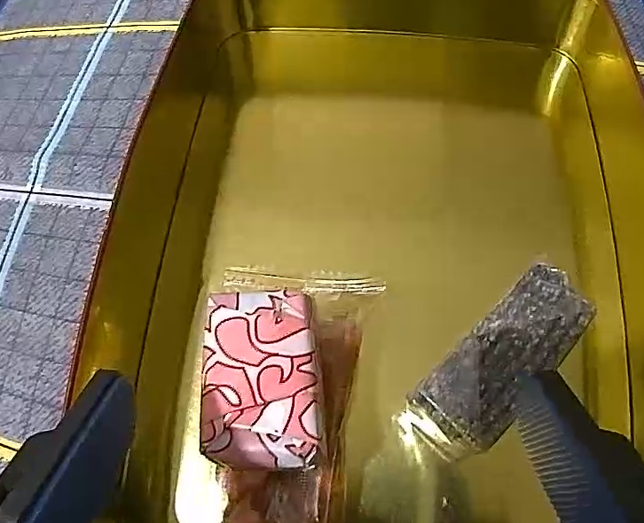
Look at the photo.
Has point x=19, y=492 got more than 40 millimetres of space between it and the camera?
yes
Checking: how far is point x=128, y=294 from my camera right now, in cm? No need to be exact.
17 centimetres
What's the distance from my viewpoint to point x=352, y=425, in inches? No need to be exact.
7 inches
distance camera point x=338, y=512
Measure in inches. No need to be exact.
6 inches
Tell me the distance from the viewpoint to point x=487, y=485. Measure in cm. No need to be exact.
17 centimetres
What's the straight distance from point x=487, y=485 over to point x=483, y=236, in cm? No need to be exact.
9 centimetres
